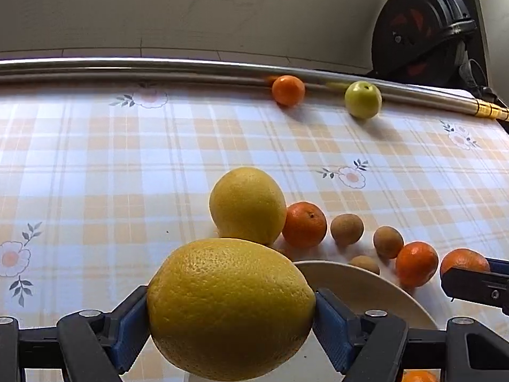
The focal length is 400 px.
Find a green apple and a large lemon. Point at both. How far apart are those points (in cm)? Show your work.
Green apple: at (362, 98), depth ≈ 45.1 cm
Large lemon: at (228, 305), depth ≈ 11.9 cm
Difference across the image ≈ 21.9 cm
Depth difference = 45.1 - 11.9 = 33.2 cm
Total distance = sqrt(difference across the image^2 + depth difference^2) = sqrt(21.9^2 + 33.2^2) = 39.8 cm
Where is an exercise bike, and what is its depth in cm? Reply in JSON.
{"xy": [427, 35], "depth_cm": 114.6}
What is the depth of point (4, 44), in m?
1.23
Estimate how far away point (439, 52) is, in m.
1.11
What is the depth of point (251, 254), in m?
0.13
